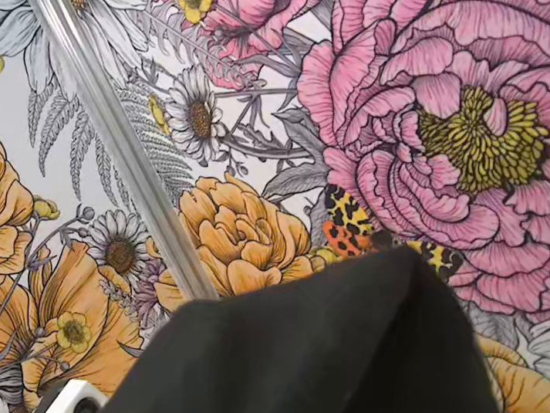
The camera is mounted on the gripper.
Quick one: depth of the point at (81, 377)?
70.3 cm

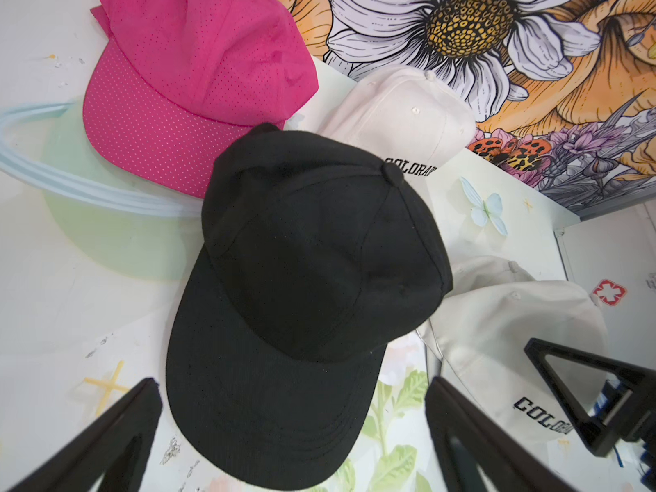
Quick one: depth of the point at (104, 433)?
6.5 cm

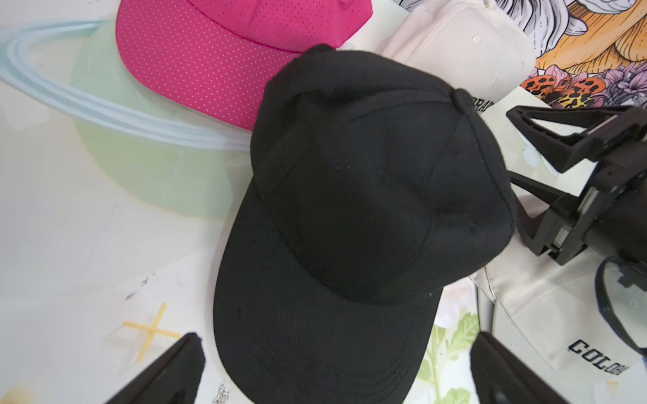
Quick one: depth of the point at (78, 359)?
17.0 cm

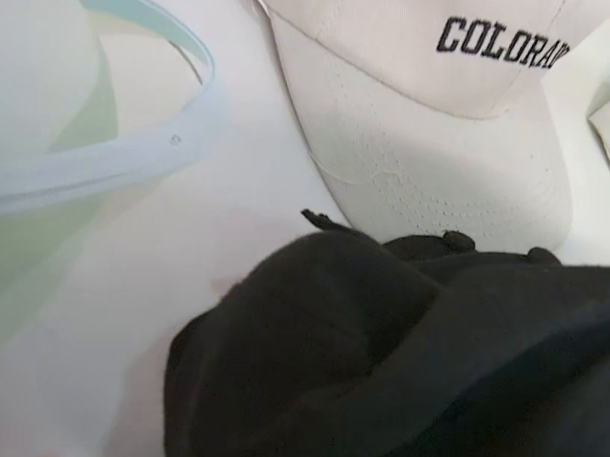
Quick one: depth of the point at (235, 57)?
23.2 cm

